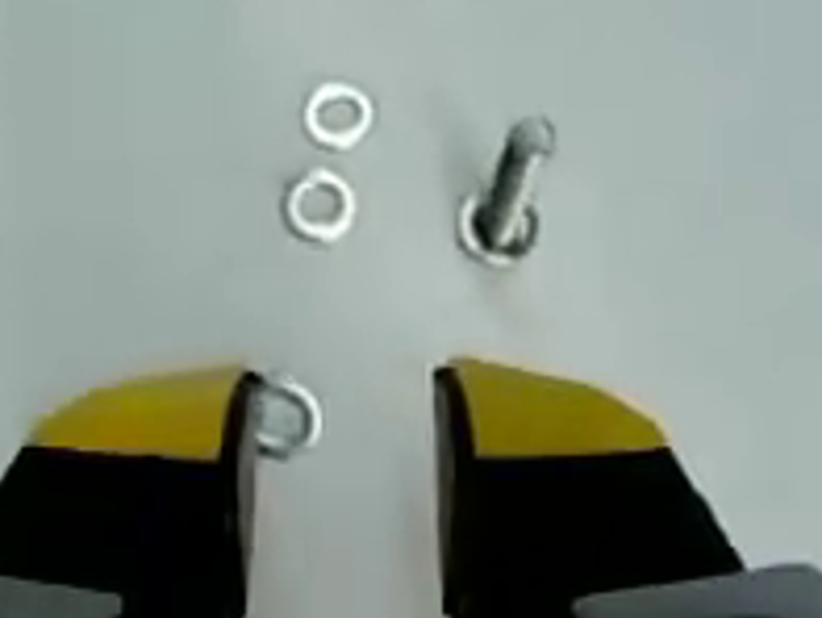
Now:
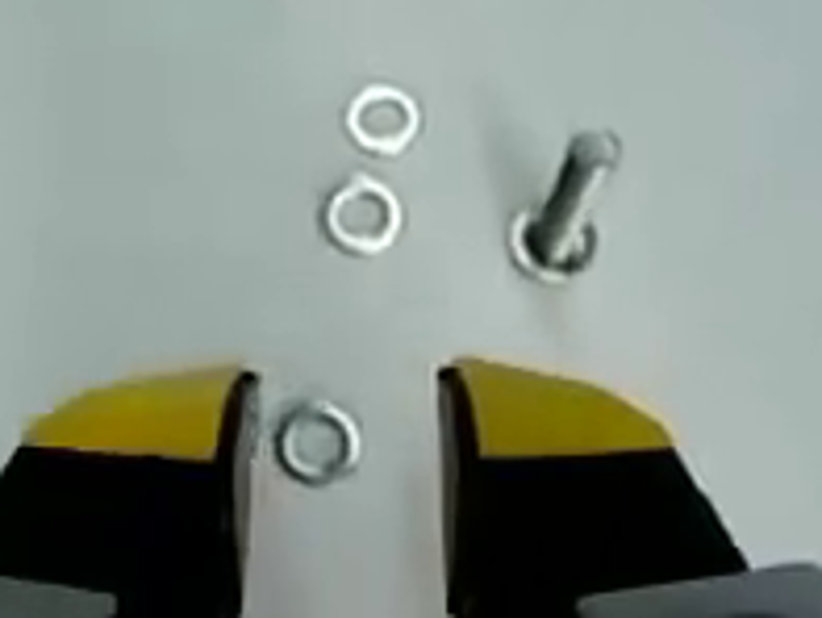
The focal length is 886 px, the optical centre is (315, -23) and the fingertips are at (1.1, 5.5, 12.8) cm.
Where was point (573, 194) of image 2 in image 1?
[515, 179]
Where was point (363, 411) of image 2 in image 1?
[324, 389]
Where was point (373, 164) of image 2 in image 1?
[330, 158]
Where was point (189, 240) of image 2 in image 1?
[158, 233]
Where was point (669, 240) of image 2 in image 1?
[616, 234]
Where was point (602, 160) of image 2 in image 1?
[538, 147]
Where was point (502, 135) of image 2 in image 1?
[453, 131]
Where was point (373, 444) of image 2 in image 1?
[348, 430]
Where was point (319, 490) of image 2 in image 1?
[283, 464]
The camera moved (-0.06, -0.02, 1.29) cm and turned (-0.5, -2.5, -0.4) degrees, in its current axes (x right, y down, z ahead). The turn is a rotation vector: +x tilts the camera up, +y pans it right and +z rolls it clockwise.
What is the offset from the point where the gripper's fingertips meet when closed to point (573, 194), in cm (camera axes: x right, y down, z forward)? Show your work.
In image 1: (515, 179)
Lens distortion: too large to triangulate
Depth by eye ≈ 15.5 cm
Right of the camera ≈ 4.8 cm
Down from the camera ≈ 4.0 cm
From the fingertips = (right, down, depth) − fingertips = (4.8, 4.0, 15.5) − (1.1, 5.5, 12.8) = (3.7, -1.5, 2.7) cm
Would the fingertips close on that exact spot? no
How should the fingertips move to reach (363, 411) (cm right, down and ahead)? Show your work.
In image 1: (324, 389)
Lens distortion: large, but it mostly cancels out here
With the camera's turn undone = (324, 389) rotated by (0.5, 2.5, 0.4) degrees = (360, 380)
Disparity in y = 380 − 411 = -31 px
Pixels from centre = 380 − (-23) = 403 px
Depth = (focal length × move down − pixels from centre × move ahead) / disparity = (886 × (-0.02) − 403 × 1.29) / (-31) = (-17.72 − 519.87) / (-31) = -537.59 / (-31) = 17.3 cm
Right of the camera ≈ 1.0 cm
Down from the camera ≈ 9.2 cm
From the fingertips = (right, down, depth) − fingertips = (1.0, 9.2, 17.3) − (1.1, 5.5, 12.8) = (-0.1, 3.7, 4.5) cm
Would the fingertips close on that exact spot? no
